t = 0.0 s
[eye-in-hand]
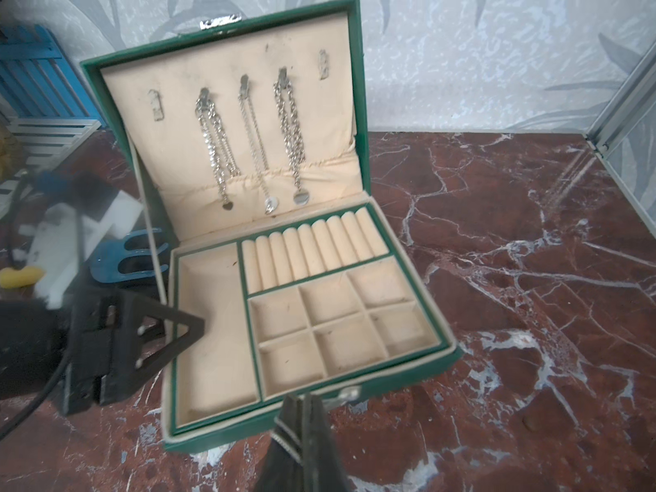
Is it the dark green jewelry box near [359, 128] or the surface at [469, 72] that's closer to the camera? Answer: the dark green jewelry box near [359, 128]
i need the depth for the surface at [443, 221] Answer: approx. 377 mm
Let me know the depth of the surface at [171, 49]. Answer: approx. 221 mm
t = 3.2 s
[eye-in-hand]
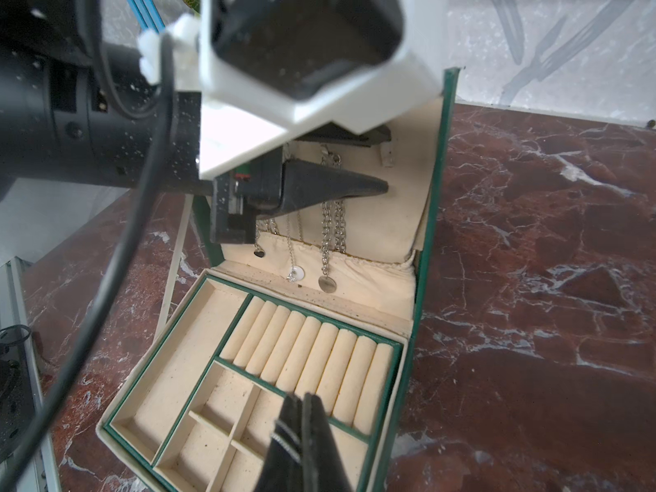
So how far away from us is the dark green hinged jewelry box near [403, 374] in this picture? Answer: approx. 209 mm
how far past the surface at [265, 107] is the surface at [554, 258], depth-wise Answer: approx. 237 mm
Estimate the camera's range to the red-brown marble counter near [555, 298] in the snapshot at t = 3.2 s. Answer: approx. 279 mm
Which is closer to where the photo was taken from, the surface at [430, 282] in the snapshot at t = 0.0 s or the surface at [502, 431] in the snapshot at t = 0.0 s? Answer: the surface at [502, 431] in the snapshot at t = 0.0 s
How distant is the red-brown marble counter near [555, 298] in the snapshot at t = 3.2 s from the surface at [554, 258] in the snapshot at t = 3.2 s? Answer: approx. 43 mm
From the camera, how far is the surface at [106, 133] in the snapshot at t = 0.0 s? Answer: approx. 518 mm
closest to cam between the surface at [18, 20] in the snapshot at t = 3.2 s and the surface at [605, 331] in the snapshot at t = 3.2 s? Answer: the surface at [18, 20] in the snapshot at t = 3.2 s
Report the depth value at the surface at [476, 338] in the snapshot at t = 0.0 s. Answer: approx. 291 mm
